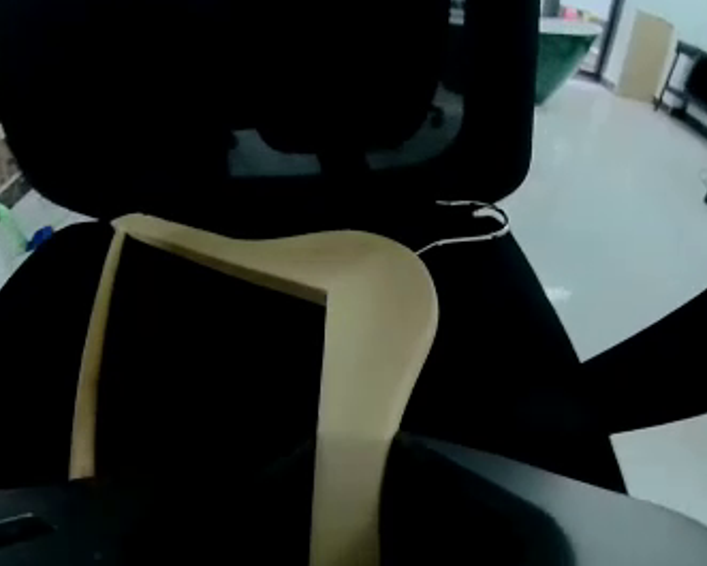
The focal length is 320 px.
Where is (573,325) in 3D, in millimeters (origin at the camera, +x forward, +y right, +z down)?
(1484, 1129, 234)

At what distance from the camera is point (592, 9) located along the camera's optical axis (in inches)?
150.44

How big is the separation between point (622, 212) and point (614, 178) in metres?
0.563

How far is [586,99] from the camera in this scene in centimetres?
378.6

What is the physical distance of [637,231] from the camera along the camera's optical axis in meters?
1.962

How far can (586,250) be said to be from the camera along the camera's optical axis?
1817mm

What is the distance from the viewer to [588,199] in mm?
2162

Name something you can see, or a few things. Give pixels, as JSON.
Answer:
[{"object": "wooden hanger", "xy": [372, 357]}]

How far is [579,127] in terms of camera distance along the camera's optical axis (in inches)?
120.14

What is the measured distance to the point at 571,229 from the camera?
1933mm

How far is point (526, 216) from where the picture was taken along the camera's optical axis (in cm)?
199.1

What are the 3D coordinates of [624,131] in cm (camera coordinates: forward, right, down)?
(315.6, 348.6, -187.5)

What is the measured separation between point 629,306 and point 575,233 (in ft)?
1.965
